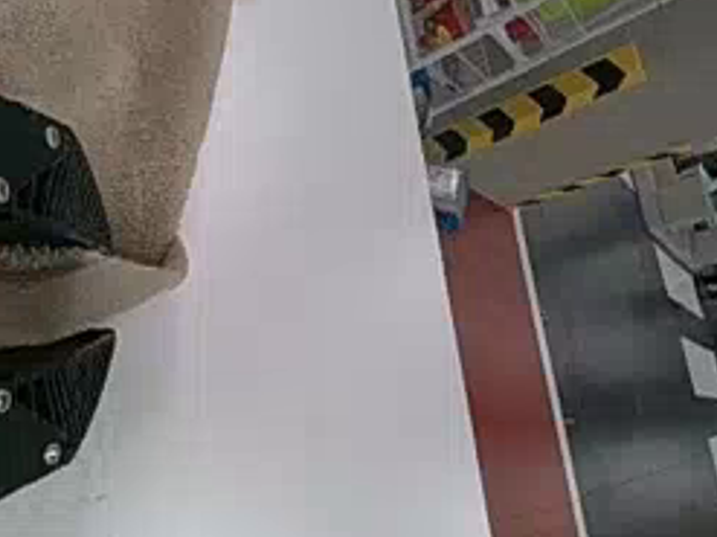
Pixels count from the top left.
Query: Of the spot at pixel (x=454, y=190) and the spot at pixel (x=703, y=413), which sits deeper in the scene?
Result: The spot at pixel (x=703, y=413).
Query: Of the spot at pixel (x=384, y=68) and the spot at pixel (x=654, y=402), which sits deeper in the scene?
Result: The spot at pixel (x=654, y=402).
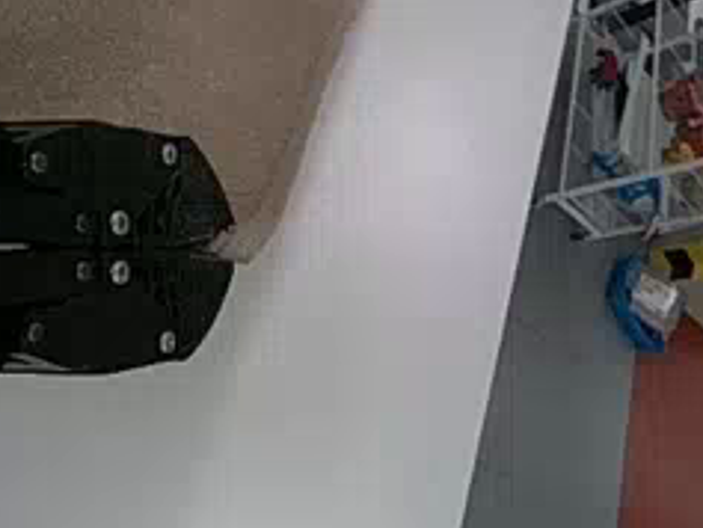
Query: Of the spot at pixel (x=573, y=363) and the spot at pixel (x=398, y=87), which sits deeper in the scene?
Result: The spot at pixel (x=573, y=363).
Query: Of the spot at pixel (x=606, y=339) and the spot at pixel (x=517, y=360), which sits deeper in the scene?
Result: The spot at pixel (x=606, y=339).
